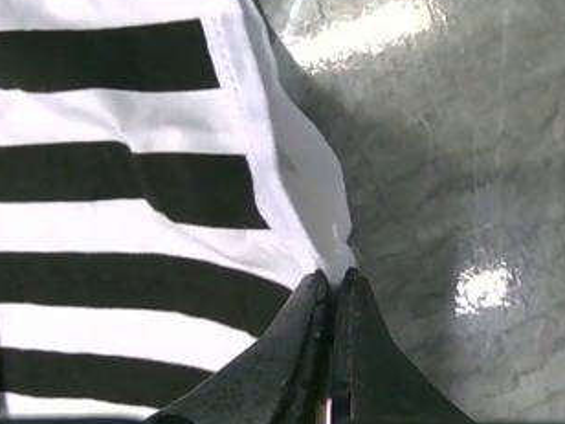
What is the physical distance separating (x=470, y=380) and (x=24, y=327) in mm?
158

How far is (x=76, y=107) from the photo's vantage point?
0.751ft

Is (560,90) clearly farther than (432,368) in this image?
No

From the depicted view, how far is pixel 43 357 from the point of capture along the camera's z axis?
26.7cm

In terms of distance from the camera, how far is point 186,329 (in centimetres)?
23.7

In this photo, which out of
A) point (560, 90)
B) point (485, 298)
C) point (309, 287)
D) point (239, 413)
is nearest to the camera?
point (239, 413)

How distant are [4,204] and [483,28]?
0.170 metres

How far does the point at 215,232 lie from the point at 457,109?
0.081 metres

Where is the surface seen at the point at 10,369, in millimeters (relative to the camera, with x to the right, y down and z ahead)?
(-99, 58, 276)

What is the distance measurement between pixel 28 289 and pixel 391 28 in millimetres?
158

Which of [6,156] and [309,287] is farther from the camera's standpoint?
[6,156]

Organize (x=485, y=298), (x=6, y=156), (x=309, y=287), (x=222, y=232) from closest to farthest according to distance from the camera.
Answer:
(x=309, y=287)
(x=485, y=298)
(x=222, y=232)
(x=6, y=156)

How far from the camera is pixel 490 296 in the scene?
7.65 inches

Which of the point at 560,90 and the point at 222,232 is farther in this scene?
the point at 222,232

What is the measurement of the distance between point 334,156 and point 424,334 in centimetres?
5.8

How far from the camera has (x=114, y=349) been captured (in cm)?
25.2

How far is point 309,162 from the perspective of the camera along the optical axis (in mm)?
203

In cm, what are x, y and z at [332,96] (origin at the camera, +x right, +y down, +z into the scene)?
(1.4, -3.2, 19.6)

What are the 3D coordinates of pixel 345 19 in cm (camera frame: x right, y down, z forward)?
(1.7, -5.1, 18.9)

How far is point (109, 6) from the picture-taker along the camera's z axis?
0.213m

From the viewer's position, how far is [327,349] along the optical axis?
4.17 inches

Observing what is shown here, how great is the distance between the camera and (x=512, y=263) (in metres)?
0.189

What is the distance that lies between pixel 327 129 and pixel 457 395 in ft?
0.283
